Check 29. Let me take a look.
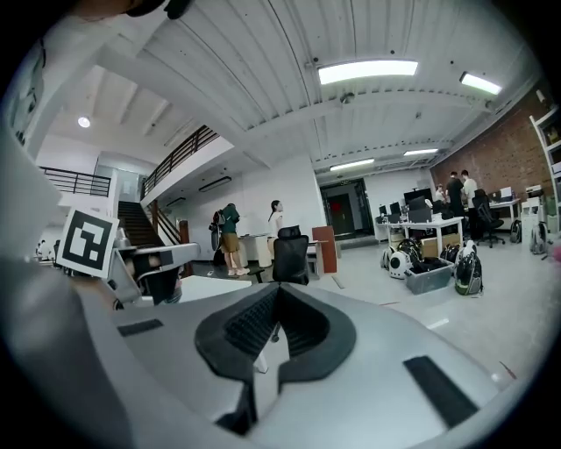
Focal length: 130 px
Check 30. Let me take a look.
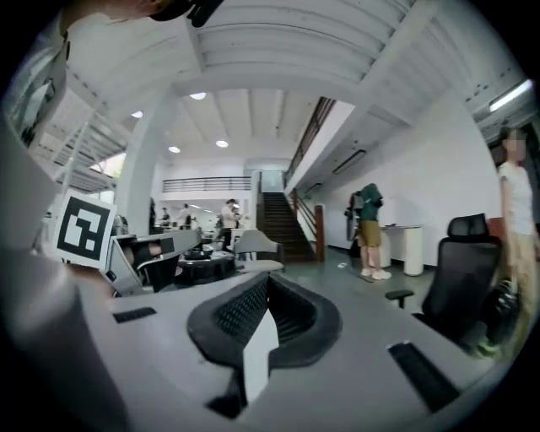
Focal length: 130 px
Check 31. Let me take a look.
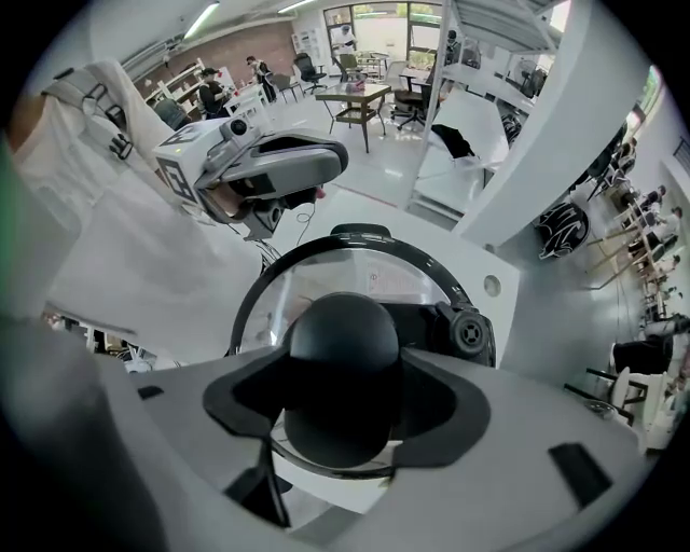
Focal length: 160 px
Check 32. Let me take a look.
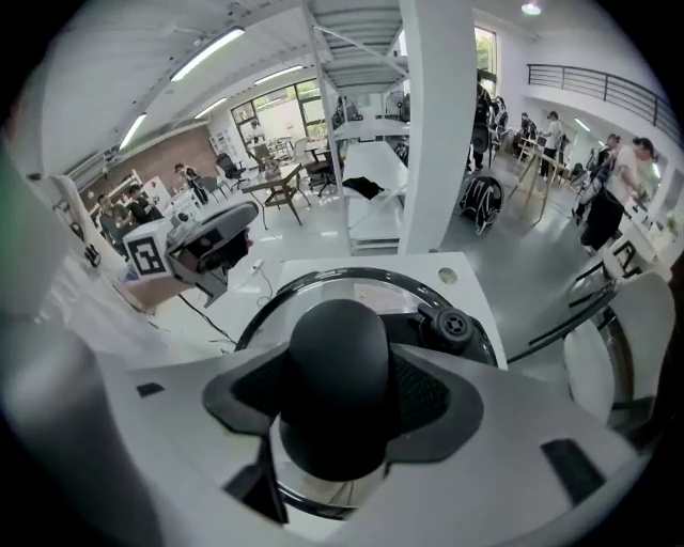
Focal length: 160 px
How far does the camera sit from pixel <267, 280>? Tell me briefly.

Measured from the camera, pixel <267, 280> is 1.46 m away.

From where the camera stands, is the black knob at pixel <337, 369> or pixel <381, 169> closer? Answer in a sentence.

Of the two, the black knob at pixel <337, 369> and pixel <381, 169>, the one nearest the camera is the black knob at pixel <337, 369>.

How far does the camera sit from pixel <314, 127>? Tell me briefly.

Measured from the camera, pixel <314, 127> is 4.03 m away.

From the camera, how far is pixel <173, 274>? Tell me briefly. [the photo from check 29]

In camera coordinates, pixel <173, 274> has a depth of 0.17 m.

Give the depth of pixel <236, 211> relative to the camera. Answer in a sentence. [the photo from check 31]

The estimated depth of pixel <236, 211> from the camera is 0.15 m.

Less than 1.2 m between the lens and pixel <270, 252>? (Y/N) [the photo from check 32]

N

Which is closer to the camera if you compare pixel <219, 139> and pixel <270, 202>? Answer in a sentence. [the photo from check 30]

Of pixel <219, 139> and pixel <270, 202>, the one in front from the camera's view is pixel <270, 202>.

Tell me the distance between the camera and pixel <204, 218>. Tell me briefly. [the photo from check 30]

The camera sees pixel <204, 218> at a depth of 6.30 m.

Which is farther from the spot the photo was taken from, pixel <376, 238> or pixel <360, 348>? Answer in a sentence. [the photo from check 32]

When pixel <376, 238> and pixel <360, 348> are compared by camera distance, the farther is pixel <376, 238>.

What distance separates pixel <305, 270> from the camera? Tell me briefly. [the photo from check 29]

From the lens, pixel <305, 270> is about 1.43 m away.

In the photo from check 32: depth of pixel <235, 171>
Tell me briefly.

Pixel <235, 171> is at a depth of 3.91 m.

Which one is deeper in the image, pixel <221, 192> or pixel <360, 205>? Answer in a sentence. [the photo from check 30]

Given pixel <360, 205> and pixel <221, 192>, the farther one from the lens is pixel <221, 192>.

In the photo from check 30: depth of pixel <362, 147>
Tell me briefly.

Pixel <362, 147> lies at roughly 2.34 m from the camera.

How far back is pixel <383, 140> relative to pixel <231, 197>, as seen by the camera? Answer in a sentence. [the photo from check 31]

Along the viewing axis, pixel <383, 140> lies beyond pixel <231, 197> by 1.56 m.

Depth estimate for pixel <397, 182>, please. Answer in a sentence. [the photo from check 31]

From where the picture was taken, pixel <397, 182> is about 1.43 m away.

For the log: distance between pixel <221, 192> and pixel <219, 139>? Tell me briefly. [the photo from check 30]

The estimated distance from pixel <219, 139> to pixel <221, 192> is 3.16 m.

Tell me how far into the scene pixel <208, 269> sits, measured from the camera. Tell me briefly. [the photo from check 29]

The z-distance from the camera to pixel <208, 269> is 3.13 m.

